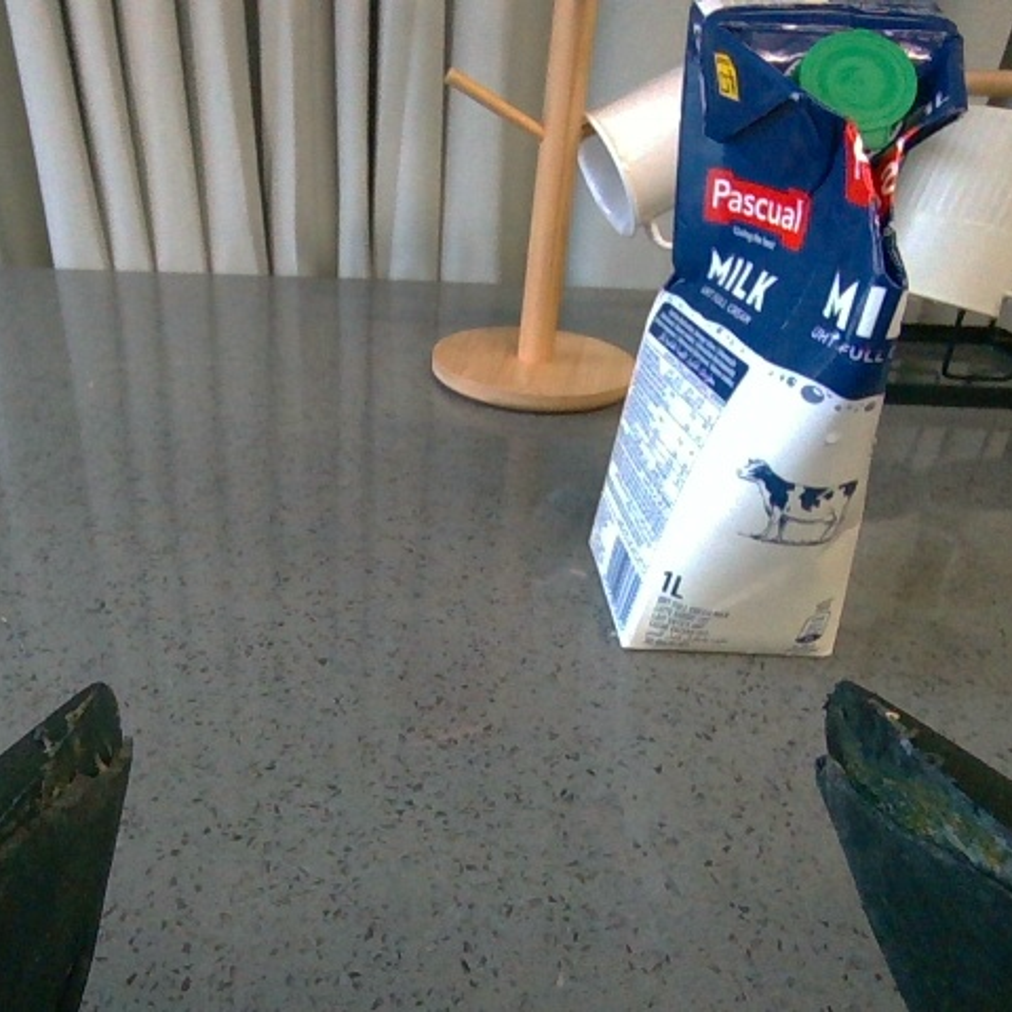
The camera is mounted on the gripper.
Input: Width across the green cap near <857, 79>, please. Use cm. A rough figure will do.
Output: 3 cm
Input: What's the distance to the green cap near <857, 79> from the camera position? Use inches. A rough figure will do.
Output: 8 in
